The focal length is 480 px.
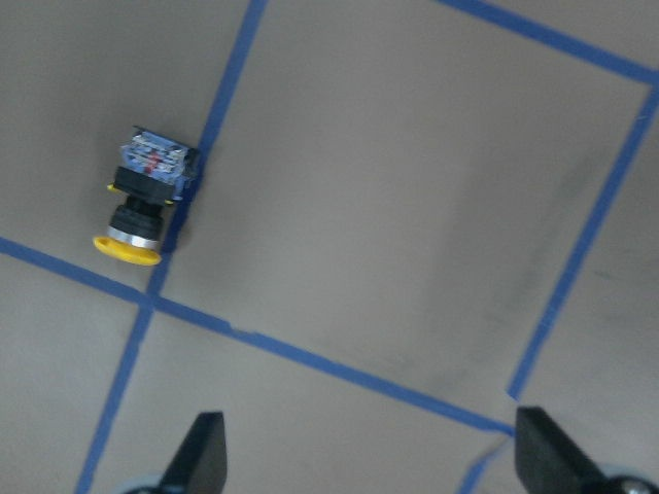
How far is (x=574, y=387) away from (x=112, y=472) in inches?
12.41

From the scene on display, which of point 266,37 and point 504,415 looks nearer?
point 266,37

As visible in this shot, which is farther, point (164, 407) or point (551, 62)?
point (164, 407)

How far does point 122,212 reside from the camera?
0.278 m

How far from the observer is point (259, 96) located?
296mm

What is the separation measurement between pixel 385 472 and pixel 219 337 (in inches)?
5.67

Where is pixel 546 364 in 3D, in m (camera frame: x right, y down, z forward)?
(0.140, 0.076, 0.310)

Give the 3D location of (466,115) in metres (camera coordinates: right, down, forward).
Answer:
(0.084, -0.082, 0.294)

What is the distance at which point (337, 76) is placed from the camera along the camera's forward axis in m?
0.294

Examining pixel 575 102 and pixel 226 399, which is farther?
pixel 226 399

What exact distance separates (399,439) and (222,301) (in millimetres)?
149

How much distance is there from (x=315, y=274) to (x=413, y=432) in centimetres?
12.5

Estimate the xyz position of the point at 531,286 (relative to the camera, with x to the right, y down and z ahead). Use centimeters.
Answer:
(12.8, 2.4, 30.5)

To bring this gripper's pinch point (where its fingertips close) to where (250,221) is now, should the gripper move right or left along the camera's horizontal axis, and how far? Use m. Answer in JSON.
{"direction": "left", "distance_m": 0.063}

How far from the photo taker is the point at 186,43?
29.4 centimetres

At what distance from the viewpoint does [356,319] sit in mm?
310

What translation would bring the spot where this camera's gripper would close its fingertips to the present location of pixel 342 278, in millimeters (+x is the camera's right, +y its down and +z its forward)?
(-5, -39, 147)

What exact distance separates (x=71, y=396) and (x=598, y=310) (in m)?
0.352

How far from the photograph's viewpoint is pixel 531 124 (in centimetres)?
29.4

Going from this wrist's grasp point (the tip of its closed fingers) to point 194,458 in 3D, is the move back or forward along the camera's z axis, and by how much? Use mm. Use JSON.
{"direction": "back", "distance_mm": 43}

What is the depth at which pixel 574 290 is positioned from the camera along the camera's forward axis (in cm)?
30.4

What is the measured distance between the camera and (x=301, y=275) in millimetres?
308

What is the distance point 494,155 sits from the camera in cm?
29.6

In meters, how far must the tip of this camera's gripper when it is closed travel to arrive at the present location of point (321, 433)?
0.173

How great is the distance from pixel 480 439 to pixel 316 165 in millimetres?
211
